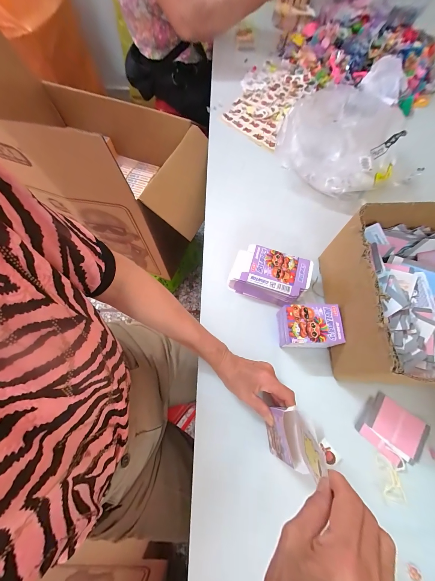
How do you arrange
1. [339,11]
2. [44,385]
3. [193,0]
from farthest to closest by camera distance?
[339,11] → [193,0] → [44,385]

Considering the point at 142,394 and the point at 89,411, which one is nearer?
the point at 89,411

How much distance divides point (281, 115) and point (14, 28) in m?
0.951

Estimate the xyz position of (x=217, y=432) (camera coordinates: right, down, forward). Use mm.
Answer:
(0, 247, 396)

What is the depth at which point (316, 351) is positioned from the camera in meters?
0.430

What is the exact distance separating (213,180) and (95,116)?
1.641 ft

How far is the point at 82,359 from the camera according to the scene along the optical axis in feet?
0.744

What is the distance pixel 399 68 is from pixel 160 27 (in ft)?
2.472

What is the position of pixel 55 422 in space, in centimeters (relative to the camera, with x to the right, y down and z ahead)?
(-15.6, 12.7, 21.9)

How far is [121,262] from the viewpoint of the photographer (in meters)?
0.327

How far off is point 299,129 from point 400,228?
305 mm

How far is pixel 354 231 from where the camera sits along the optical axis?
1.206ft

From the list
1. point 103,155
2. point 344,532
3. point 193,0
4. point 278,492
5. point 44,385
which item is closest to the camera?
point 344,532

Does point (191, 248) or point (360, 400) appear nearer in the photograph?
point (360, 400)

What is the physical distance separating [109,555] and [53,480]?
2.238 feet

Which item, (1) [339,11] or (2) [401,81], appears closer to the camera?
(2) [401,81]

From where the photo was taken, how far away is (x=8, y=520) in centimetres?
16.4

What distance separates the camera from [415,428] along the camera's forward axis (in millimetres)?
381

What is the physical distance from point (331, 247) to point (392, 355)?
0.245 meters

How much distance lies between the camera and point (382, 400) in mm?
397

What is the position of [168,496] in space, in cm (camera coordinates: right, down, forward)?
(-9.3, 39.0, 43.2)

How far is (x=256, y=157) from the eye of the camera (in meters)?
0.632

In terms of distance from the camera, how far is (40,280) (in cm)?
21.2
